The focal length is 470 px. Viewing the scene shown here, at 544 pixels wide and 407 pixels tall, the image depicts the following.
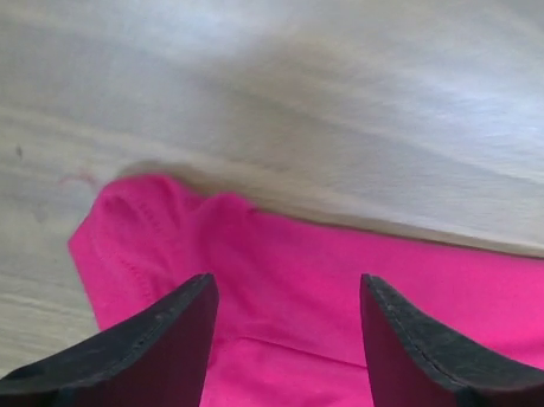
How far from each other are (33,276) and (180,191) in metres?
0.075

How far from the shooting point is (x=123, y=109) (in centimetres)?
18.5

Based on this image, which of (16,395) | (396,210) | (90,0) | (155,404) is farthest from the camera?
(396,210)

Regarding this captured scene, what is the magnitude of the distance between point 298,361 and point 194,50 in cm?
14.0

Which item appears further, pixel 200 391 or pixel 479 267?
pixel 479 267

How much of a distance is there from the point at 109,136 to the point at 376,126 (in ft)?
0.347

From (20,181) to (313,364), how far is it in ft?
0.481

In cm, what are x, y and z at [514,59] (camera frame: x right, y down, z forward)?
(9.7, -5.8, 18.2)

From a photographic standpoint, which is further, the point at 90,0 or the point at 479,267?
the point at 479,267

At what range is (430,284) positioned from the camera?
203 millimetres

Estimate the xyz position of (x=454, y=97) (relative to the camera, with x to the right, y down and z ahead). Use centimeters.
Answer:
(7.4, -4.3, 18.5)

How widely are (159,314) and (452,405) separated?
71mm

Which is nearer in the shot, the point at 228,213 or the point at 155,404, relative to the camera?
the point at 155,404

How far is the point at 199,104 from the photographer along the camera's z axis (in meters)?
0.185

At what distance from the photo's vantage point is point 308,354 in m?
0.210

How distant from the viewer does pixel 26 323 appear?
0.208 m

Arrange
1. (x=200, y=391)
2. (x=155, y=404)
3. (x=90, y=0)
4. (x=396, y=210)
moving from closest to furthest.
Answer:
(x=155, y=404) < (x=200, y=391) < (x=90, y=0) < (x=396, y=210)

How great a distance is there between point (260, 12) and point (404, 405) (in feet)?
0.479

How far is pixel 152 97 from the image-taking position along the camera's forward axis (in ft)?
0.604

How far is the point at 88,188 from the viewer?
19.3 cm

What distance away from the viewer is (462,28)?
179mm

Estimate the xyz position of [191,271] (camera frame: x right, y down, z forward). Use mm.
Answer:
(-34, 29, 198)

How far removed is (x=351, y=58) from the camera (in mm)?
181
